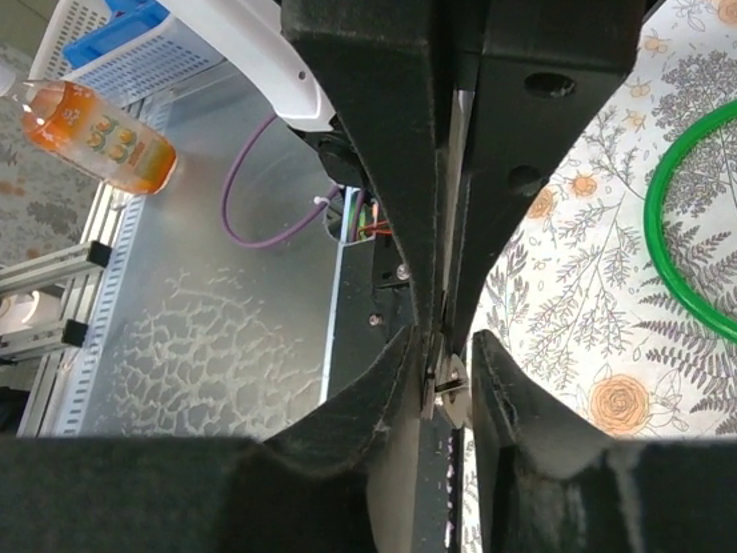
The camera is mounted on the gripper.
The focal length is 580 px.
I want to know how far pixel (360, 385) is from the camera.
(1) 147mm (2) 104mm
2
Which of pixel (125, 219) and pixel (696, 388) is at the front, depth-wise?
(1) pixel (125, 219) (2) pixel (696, 388)
2
Out of pixel (368, 212) and pixel (343, 417), which one is the farther away?
(1) pixel (343, 417) (2) pixel (368, 212)
2
Pixel (575, 365) is how far from the camera?
(1) 664mm (2) 391mm
2
